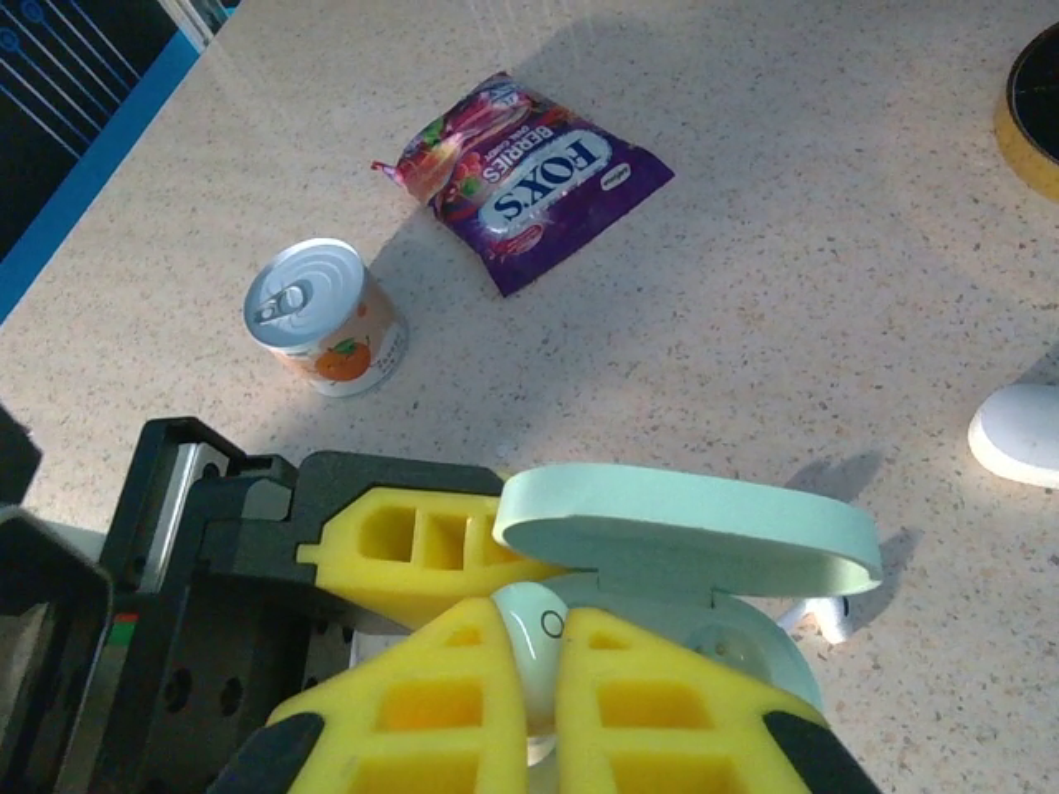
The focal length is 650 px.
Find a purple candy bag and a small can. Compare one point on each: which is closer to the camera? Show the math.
Purple candy bag: at (530, 176), depth: about 39.8 cm
Small can: at (328, 315), depth: about 35.2 cm
Depths: 35.2 < 39.8
Answer: small can
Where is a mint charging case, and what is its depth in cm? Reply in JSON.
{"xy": [771, 657], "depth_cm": 10.8}
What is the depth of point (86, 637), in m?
0.106
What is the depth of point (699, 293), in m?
0.370
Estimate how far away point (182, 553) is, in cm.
11.5
